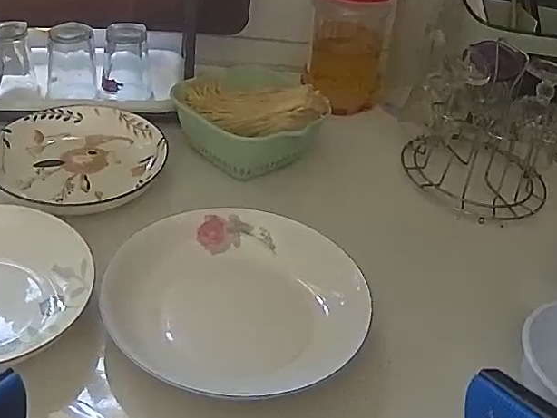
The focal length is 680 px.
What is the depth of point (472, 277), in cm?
59.7
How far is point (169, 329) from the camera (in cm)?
50.8
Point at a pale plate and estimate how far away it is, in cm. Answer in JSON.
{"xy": [220, 300], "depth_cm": 53.9}
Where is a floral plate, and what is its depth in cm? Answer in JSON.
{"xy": [74, 161], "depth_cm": 67.5}
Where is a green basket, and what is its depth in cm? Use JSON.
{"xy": [246, 157], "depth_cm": 66.0}
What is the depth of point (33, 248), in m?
0.543
